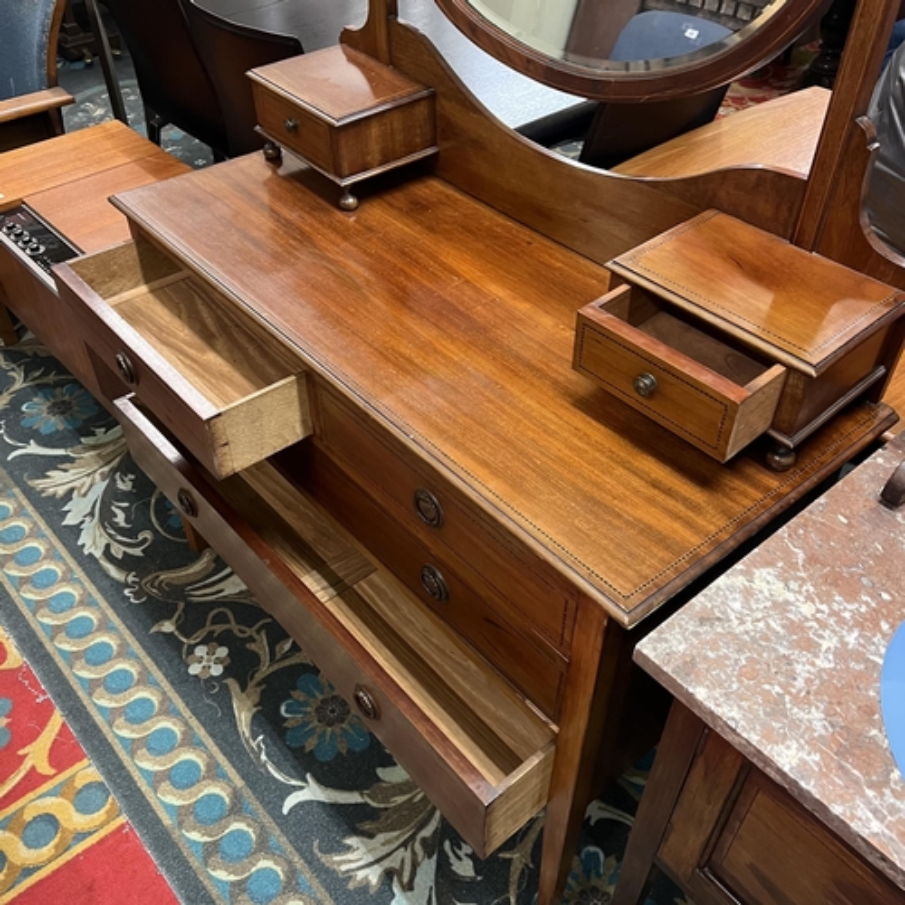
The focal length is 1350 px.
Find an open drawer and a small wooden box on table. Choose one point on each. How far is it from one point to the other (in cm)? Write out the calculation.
Open drawer: at (370, 643), depth ~ 197.2 cm
Small wooden box on table: at (344, 114), depth ~ 193.1 cm
Offset across the image ~ 76.1 cm
Depth offset = 197.2 - 193.1 = 4.1 cm
Straight-line distance = sqrt(offset across the image**2 + depth offset**2) = sqrt(76.1**2 + 4.1**2) = 76.2 cm
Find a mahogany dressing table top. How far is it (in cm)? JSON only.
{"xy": [478, 366], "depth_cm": 173.3}
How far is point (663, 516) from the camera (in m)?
1.558
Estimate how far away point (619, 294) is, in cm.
163.4
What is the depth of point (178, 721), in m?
2.208
